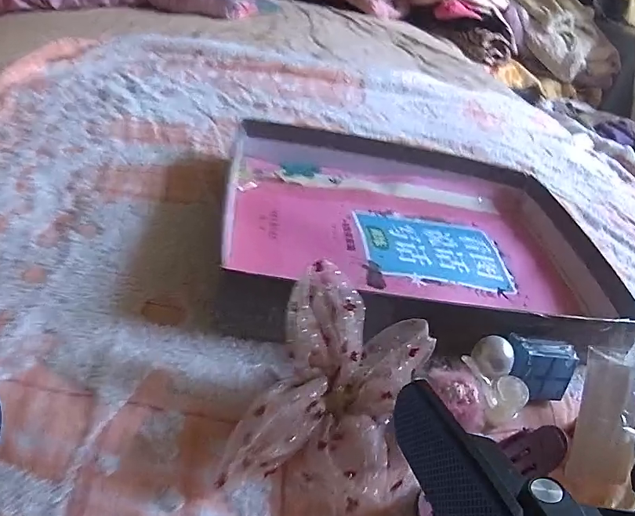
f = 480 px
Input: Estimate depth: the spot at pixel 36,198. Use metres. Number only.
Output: 0.310
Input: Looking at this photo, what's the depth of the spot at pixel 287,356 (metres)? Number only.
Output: 0.250
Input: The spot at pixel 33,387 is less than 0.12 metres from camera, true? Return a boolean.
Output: false
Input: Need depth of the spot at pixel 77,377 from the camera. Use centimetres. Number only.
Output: 19.6
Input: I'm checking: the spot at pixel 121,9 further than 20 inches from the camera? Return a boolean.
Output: true
